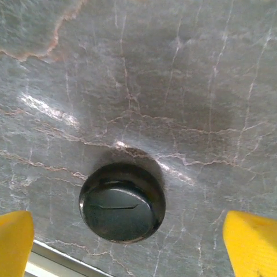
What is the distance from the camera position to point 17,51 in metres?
0.12

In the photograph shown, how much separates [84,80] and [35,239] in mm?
121

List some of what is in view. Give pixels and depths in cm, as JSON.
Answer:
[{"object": "round black case", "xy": [122, 202], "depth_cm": 11.8}]

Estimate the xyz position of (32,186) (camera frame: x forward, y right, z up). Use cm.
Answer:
(14.4, -6.9, -3.2)

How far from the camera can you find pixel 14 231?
77mm

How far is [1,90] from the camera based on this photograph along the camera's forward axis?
0.12m

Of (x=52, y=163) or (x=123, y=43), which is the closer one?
(x=123, y=43)

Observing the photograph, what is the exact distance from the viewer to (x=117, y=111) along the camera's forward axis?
0.12 meters

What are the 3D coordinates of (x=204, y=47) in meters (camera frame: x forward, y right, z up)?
(0.107, 0.031, 0.043)

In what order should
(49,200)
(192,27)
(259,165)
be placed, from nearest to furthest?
(192,27)
(259,165)
(49,200)

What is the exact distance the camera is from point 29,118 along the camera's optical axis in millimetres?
127

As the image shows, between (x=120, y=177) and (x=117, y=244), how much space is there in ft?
0.20

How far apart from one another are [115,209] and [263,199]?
0.09 metres

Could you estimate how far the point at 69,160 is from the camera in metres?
0.14

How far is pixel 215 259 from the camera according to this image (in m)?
0.15

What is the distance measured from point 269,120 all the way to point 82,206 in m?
0.11

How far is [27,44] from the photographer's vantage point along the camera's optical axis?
113mm

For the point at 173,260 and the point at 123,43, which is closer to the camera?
the point at 123,43
